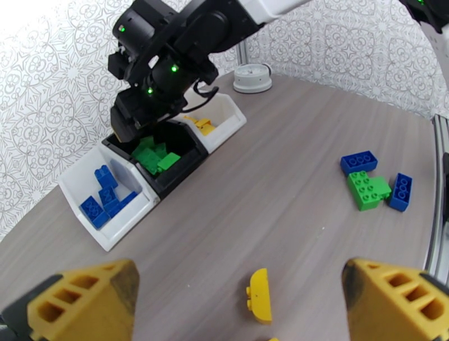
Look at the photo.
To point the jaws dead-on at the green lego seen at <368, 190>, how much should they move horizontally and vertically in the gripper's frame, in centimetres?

To line the gripper up with the green lego seen at <368, 190> in its own frame, it should move 20.0 centimetres right and 9.7 centimetres down.

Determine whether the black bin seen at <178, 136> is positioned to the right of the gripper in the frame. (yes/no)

no

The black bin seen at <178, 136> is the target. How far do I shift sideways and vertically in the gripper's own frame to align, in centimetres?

In the gripper's own frame, pointing the fingers straight at the black bin seen at <178, 136> calls for a shift of 10.6 centimetres left and 6.8 centimetres down.

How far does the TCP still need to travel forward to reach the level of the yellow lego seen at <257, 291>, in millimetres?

About 74 millimetres, forward only.

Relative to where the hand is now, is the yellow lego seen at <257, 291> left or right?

From what I can see, right.

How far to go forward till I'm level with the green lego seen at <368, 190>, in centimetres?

That'd be 19.8 centimetres.

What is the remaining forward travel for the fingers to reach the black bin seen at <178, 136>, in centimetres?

Roughly 34.2 centimetres ahead of the tips.

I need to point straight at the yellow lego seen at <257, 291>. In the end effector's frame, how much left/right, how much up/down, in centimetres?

Move the gripper 2.1 centimetres right and 13.8 centimetres down.

